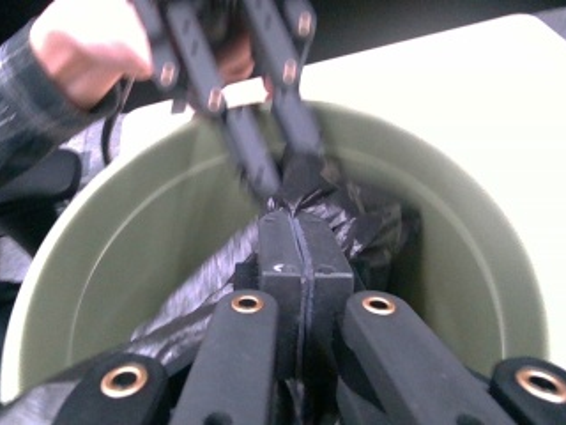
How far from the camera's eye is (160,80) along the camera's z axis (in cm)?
15.6

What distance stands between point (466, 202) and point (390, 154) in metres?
0.05

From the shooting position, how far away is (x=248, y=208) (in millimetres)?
264

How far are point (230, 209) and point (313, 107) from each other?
0.300ft

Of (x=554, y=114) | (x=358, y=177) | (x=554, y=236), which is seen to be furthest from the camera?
(x=554, y=114)

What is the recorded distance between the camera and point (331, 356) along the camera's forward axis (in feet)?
0.28

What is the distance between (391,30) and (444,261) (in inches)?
46.79

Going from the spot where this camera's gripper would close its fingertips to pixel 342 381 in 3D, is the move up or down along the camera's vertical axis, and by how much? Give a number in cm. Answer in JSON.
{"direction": "down", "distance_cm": 2.7}

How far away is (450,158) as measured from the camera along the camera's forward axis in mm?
183

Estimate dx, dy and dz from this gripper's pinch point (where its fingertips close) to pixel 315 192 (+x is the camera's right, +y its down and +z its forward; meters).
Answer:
(0.014, -0.015, 0.044)

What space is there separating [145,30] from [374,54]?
1.548 ft

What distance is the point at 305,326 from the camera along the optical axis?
0.275 feet

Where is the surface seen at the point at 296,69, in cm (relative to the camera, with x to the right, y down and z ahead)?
(0.5, -6.0, 16.3)

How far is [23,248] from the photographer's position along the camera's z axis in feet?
1.80

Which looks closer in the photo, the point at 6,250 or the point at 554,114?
the point at 554,114

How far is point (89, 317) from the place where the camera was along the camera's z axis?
194 mm

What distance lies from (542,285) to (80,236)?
20.1 centimetres

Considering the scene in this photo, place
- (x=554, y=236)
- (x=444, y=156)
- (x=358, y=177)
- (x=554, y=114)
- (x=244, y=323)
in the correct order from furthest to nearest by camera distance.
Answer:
(x=554, y=114)
(x=554, y=236)
(x=358, y=177)
(x=444, y=156)
(x=244, y=323)

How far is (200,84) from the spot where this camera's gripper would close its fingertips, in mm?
82

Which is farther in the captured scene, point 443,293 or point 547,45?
point 547,45

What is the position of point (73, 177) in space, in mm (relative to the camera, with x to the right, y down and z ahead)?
(-265, -44, 464)

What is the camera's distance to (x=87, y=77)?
26.6cm

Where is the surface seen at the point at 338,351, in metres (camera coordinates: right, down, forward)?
(0.011, 0.028, 0.080)

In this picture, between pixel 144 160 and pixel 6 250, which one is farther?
pixel 6 250

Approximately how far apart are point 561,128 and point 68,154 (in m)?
0.59

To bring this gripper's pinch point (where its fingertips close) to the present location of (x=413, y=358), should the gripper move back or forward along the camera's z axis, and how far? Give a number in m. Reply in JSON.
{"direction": "back", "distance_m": 0.052}

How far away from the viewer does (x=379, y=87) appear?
519 millimetres
